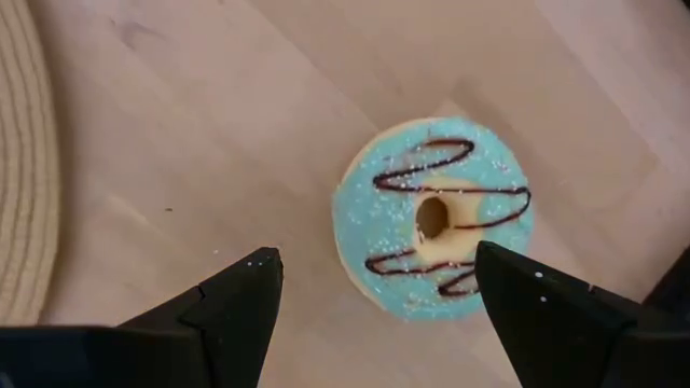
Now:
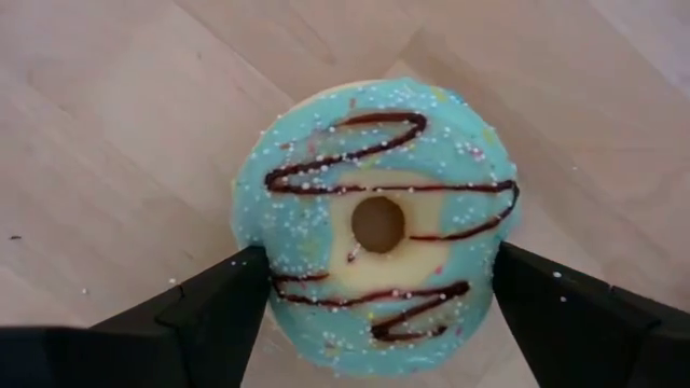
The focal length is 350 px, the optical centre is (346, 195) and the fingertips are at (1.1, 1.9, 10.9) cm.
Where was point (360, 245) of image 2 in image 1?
[421, 231]
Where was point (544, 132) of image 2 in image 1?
[546, 156]
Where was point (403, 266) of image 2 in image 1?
[454, 246]
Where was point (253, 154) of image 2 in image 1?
[364, 164]
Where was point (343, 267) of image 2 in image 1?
[419, 246]
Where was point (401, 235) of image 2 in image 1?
[445, 225]
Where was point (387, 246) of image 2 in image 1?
[434, 233]
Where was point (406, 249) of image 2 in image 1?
[454, 234]
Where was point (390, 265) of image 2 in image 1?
[447, 245]
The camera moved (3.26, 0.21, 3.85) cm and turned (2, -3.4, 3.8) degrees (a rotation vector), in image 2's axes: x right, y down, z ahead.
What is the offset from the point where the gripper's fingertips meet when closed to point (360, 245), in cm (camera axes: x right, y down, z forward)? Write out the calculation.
Same point in image 1: (421, 231)
Lens distortion: small
Without the rotation = (421, 231) rotated by (-2, 3.4, -3.8) degrees = (446, 238)
Disparity in x = 446 - 360 = 86 px
Pixels from centre = 446 - 346 = 100 px
Depth = (focal length · move right - pixels from centre · move ahead) / disparity = (350 · 3.26 - 100 · 3.85) / 86 = (1141 - 385) / 86 = 756 / 86 = 8.8 cm
Right of the camera = (x - centre x) · depth / focal length = (360 - 346) · 8.8 / 350 = 0.4 cm
Down from the camera = (y - centre y) · depth / focal length = (245 - 195) · 8.8 / 350 = 1.3 cm
From the fingertips = (right, down, depth) - fingertips = (0.4, 1.3, 8.8) - (1.1, 1.9, 10.9) = (-0.7, -0.6, -2.1) cm
Between the fingers? maybe
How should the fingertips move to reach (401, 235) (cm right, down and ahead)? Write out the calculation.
Same point in image 1: (445, 225)
Lens distortion: small
Without the rotation = (445, 225) rotated by (-2, 3.4, -3.8) degrees = (470, 231)
Disparity in x = 470 - 401 = 69 px
Pixels from centre = 470 - 346 = 124 px
Depth = (focal length · move right - pixels from centre · move ahead) / disparity = (350 · 3.26 - 124 · 3.85) / 69 = (1141 - 477.4) / 69 = 663.6 / 69 = 9.6 cm
Right of the camera = (x - centre x) · depth / focal length = (401 - 346) · 9.6 / 350 = 1.5 cm
Down from the camera = (y - centre y) · depth / focal length = (235 - 195) · 9.6 / 350 = 1.1 cm
From the fingertips = (right, down, depth) - fingertips = (1.5, 1.1, 9.6) - (1.1, 1.9, 10.9) = (0.4, -0.8, -1.3) cm
Between the fingers? maybe
